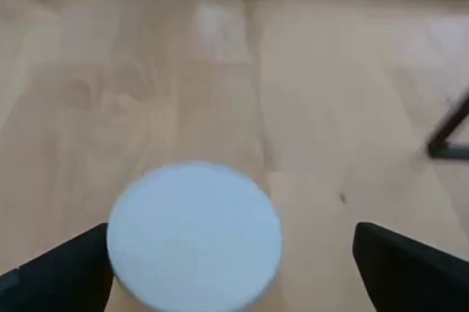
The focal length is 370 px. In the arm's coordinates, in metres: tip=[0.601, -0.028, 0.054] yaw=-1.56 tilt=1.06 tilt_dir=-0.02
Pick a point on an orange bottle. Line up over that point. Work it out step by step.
Orange bottle: at (196, 250)
Going straight down, the gripper lands at: (235, 237)
Offset right in the image ~ -0.012 m
Offset up in the image ~ -0.012 m
Image right, in the arm's axes = (cos(yaw), sin(yaw)) = (cos(-1.56), sin(-1.56)) = (0.011, -1.000)
Image up, in the arm's axes = (-sin(yaw), cos(yaw)) = (1.000, 0.011)
Move = offset right * image right + offset up * image up = -0.012 * (0.011, -1.000) + (-0.012) * (1.000, 0.011) = (-0.012, 0.012) m
New position = tip + move = (0.601, -0.028) + (-0.012, 0.012) = (0.589, -0.016) m
Distance to move = sqrt((-0.012)**2 + 0.012**2) = 0.017 m
Lined up already (within 0.02 m)? 0.017 < 0.02, so yes
